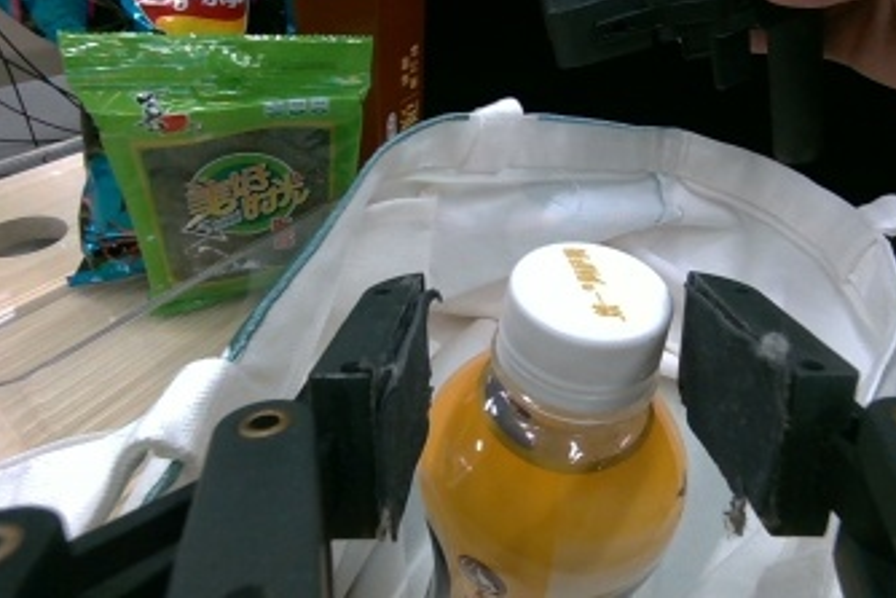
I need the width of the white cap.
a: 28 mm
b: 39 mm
a: 28 mm
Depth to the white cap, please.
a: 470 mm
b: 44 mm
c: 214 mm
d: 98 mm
d: 98 mm
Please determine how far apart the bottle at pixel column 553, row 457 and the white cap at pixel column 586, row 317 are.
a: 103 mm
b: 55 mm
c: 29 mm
c: 29 mm
